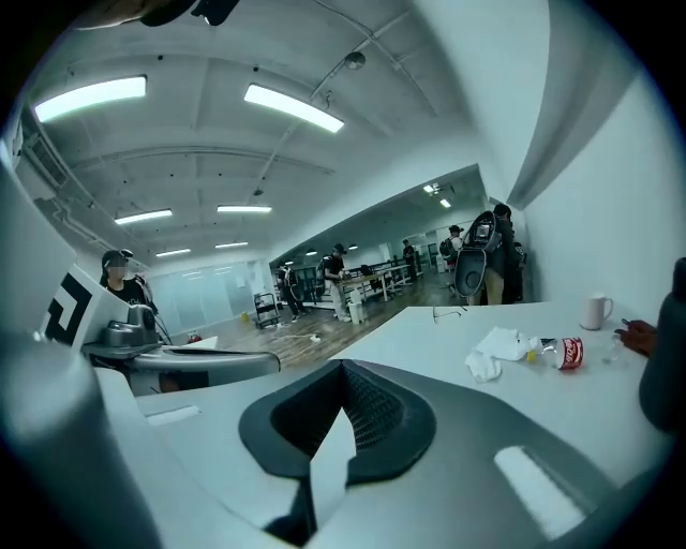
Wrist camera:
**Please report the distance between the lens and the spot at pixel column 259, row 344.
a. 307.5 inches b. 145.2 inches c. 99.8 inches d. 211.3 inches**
c. 99.8 inches

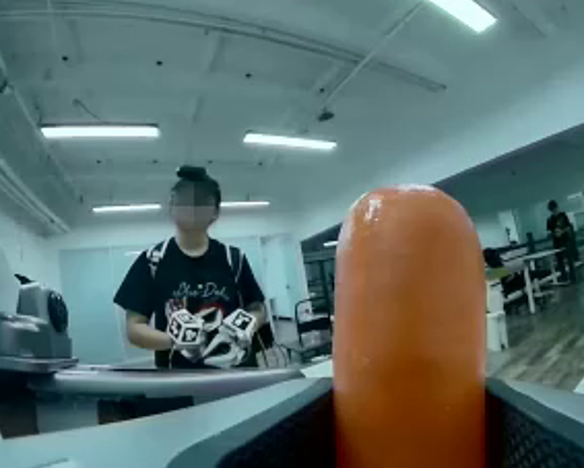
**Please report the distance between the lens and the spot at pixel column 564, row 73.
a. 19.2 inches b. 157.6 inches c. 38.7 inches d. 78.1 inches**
d. 78.1 inches

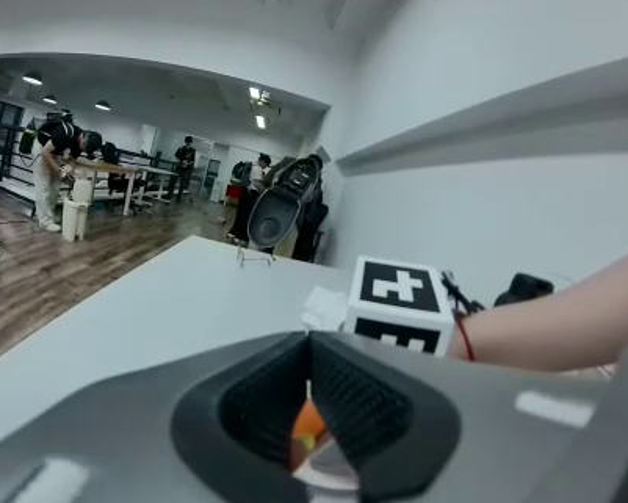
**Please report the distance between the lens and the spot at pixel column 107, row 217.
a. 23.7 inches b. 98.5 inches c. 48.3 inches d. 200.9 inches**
b. 98.5 inches

